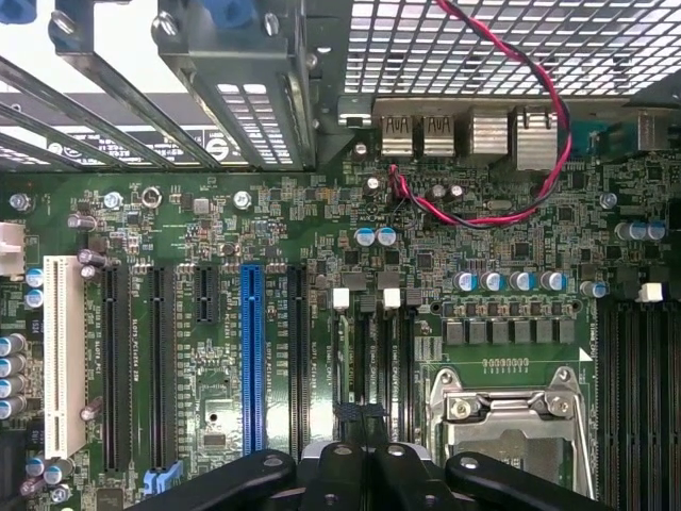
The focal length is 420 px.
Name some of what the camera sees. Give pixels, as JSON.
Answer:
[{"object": "red-and-black cable", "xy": [552, 94]}]

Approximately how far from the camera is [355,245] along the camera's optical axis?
196 millimetres

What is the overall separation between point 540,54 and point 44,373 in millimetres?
237

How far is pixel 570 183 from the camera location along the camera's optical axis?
7.85 inches

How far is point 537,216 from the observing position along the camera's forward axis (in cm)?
19.9

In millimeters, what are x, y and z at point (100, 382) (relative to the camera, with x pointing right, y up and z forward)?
(-110, -56, 192)

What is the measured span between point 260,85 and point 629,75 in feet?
0.422

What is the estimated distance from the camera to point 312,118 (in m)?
0.156

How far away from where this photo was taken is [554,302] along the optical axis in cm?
19.8

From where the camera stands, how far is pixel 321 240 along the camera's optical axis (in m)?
0.195

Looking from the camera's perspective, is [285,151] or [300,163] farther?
[300,163]

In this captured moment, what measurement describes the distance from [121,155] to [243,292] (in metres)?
0.075

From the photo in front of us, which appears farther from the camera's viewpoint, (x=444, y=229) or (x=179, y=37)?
(x=444, y=229)

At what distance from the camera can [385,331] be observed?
7.64 inches

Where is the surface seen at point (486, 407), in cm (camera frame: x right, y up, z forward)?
(6.8, -6.8, 19.3)

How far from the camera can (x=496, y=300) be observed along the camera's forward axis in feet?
0.647

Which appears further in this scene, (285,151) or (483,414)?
(483,414)

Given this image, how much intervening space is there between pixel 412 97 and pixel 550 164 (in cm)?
6.3
